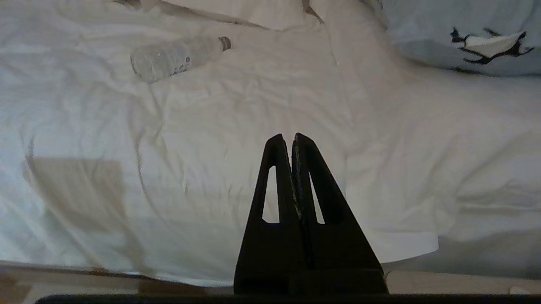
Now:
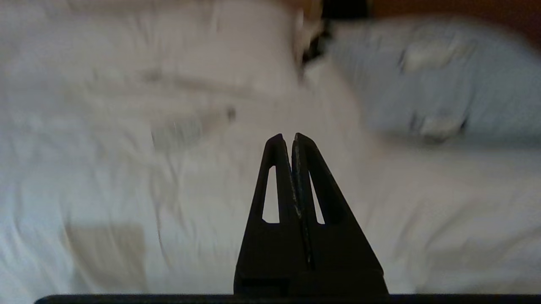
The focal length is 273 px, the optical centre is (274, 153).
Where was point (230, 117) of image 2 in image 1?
[224, 47]
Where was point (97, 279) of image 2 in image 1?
[72, 221]
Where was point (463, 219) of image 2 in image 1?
[505, 157]
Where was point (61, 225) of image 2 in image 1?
[22, 159]
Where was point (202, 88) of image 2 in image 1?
[192, 16]
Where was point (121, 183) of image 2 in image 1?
[94, 114]
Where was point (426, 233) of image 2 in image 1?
[459, 173]
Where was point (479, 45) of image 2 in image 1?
out of view
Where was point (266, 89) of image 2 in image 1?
[265, 18]
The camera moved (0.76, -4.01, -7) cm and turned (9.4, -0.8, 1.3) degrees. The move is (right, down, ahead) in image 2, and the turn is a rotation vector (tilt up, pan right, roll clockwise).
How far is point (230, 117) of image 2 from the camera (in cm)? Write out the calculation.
In image 1: (224, 47)
Lens distortion: small
With the camera's turn undone = (224, 47) rotated by (-9.4, 0.8, -1.3) degrees = (228, 97)
Disparity in y = 97 - 117 = -20 px
Pixels from centre = 97 - 153 = -56 px
Depth = (focal length * move down - pixels from centre * move ahead) / disparity = (273 * (-4.01) - (-56) * (-7)) / (-20) = (-1094.73 - 392) / (-20) = -1486.73 / (-20) = 74.3 cm
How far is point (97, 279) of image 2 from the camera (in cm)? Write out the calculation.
In image 1: (72, 221)
Lens distortion: small
With the camera's turn undone = (72, 221) rotated by (-9.4, 0.8, -1.3) degrees = (69, 275)
Disparity in x = 69 - 97 = -28 px
Pixels from centre = 69 - 274 = -205 px
Depth = (focal length * move right - pixels from centre * move ahead) / disparity = (273 * 0.76 - (-205) * (-7)) / (-28) = (207.48 - 1435) / (-28) = -1227.52 / (-28) = 43.8 cm
